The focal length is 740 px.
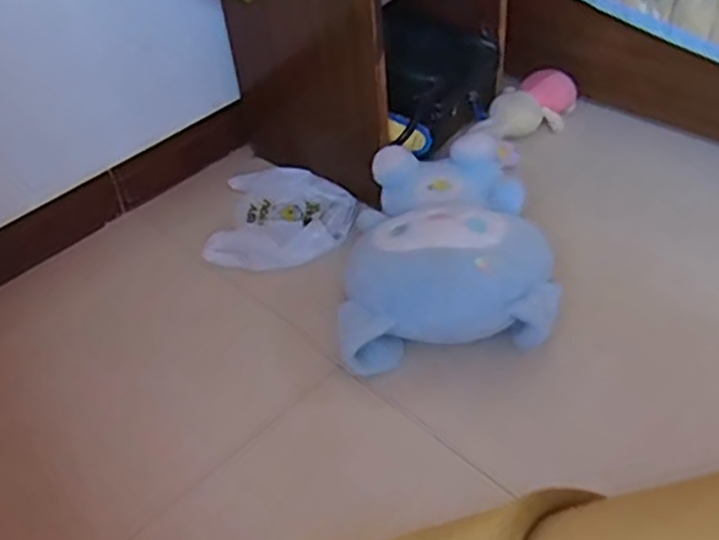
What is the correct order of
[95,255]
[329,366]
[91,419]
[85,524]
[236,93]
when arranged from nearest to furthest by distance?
[85,524] < [91,419] < [329,366] < [95,255] < [236,93]

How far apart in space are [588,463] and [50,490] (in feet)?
2.686

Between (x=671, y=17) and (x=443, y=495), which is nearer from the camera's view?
(x=443, y=495)

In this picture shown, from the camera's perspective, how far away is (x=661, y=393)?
1.248 metres

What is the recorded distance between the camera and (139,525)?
1068 millimetres

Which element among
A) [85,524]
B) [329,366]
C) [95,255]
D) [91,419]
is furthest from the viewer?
[95,255]

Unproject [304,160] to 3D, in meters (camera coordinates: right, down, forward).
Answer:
(-0.124, -0.248, 1.657)

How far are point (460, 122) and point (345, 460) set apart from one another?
74.0cm

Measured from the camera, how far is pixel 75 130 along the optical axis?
1485mm

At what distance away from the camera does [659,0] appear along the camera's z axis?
1.461 m

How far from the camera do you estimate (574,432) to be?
1.209 meters

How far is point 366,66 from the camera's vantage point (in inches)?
53.02

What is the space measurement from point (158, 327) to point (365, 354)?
0.376m

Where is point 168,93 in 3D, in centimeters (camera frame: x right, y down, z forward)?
(-40.8, -37.7, 155.3)

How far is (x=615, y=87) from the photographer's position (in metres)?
1.663

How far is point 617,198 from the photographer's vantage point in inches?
64.95

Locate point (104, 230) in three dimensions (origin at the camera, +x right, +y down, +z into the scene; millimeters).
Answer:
(-537, -84, 1530)

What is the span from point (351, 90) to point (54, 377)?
2.465 feet

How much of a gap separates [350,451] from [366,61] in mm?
687

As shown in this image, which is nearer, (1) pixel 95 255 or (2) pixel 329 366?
(2) pixel 329 366

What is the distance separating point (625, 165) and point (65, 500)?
4.312ft

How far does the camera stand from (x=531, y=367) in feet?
4.031

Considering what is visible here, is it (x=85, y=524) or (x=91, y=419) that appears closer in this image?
(x=85, y=524)
